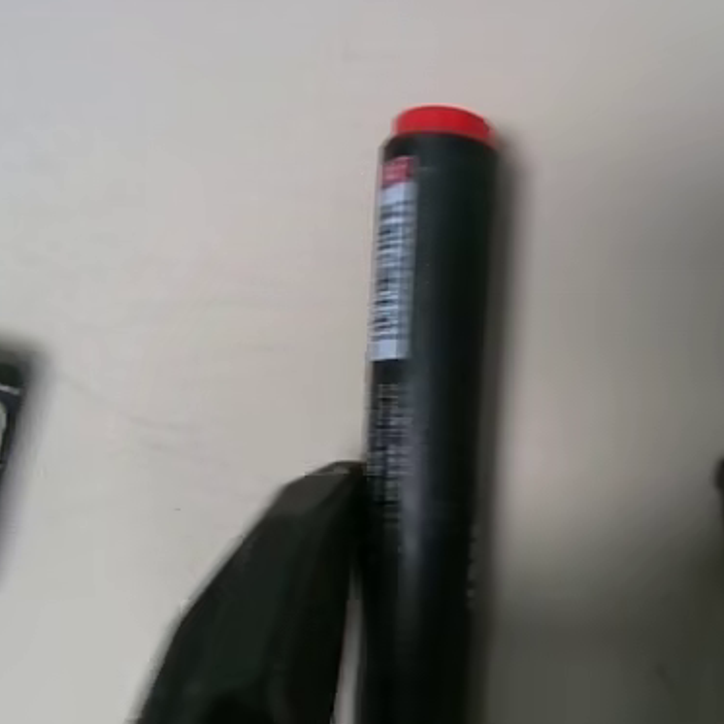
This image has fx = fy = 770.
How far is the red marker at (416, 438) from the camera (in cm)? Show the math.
Real span ≈ 2.0 cm
Opposite edges: (367, 437), (493, 442)
Span in pixels = √((493 − 367)² + (442 − 437)²) = 126 px
Distance = focal length × real span ÷ span in pixels = 770 × 2.0 ÷ 126 = 12.2 cm
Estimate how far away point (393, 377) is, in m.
0.114
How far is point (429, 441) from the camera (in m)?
0.113
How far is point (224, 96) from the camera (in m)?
0.125
